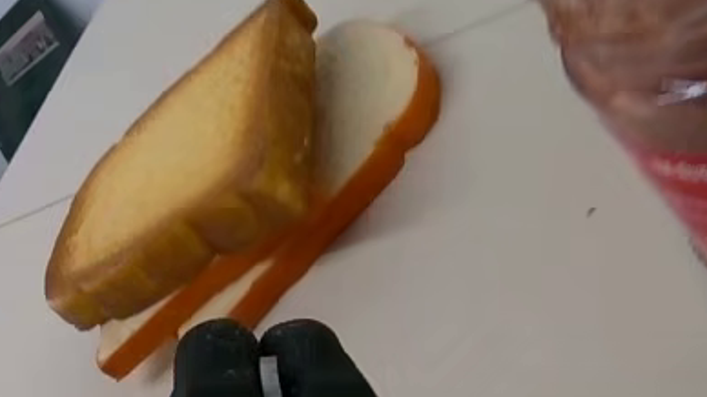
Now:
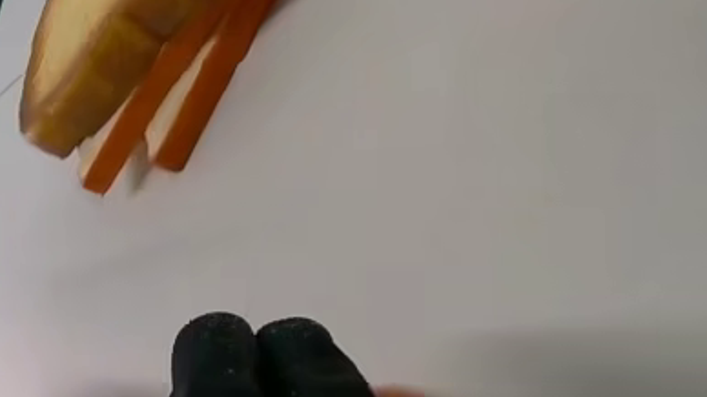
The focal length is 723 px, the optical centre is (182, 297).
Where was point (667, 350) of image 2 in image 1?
out of view
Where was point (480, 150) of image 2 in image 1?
out of view
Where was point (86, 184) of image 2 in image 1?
[103, 367]
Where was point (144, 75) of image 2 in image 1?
[192, 278]
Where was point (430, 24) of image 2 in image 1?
[514, 321]
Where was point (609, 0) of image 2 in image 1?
out of view
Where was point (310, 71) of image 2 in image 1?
[371, 323]
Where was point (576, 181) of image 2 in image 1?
out of view
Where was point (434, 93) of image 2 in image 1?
[515, 396]
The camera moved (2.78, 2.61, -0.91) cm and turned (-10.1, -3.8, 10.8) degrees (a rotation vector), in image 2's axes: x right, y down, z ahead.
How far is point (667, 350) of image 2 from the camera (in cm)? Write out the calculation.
In image 1: out of view, so can't triangulate
Depth ≈ 10.8 cm
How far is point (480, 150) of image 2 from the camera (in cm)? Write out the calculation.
In image 1: out of view, so can't triangulate
Depth ≈ 15.0 cm
